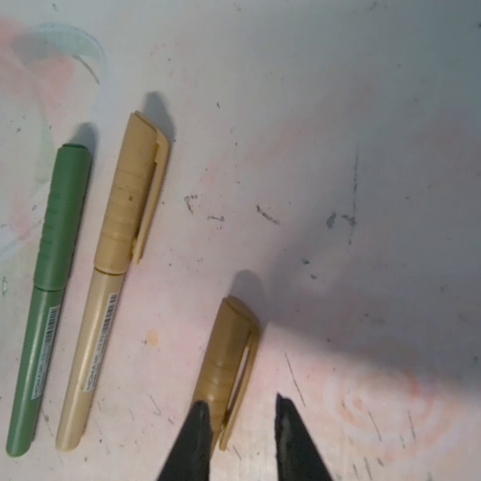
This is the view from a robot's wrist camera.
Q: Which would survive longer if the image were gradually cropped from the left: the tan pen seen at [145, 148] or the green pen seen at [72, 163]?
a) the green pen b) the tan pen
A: b
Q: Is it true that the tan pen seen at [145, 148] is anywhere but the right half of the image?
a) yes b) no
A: a
